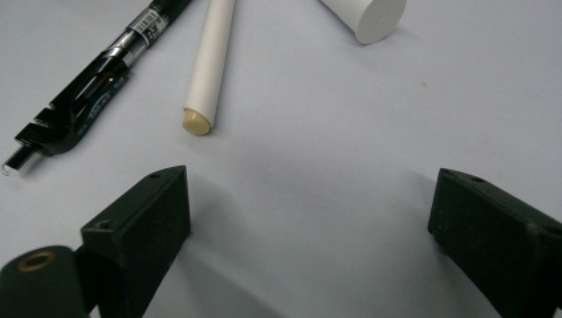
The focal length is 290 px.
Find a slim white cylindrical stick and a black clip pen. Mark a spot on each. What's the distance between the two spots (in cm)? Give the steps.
Slim white cylindrical stick: pixel (203, 92), depth ≈ 11.4 cm
Black clip pen: pixel (52, 135), depth ≈ 10.8 cm
Offset across the image ≈ 5.9 cm
Depth offset = 11.4 - 10.8 = 0.6 cm
Total distance = sqrt(offset across the image^2 + depth offset^2) = sqrt(5.9^2 + 0.6^2) = 5.9 cm
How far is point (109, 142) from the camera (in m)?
0.116
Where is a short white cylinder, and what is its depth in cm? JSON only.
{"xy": [371, 16], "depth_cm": 12.9}
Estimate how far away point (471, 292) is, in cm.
9.1
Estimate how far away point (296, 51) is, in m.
0.142
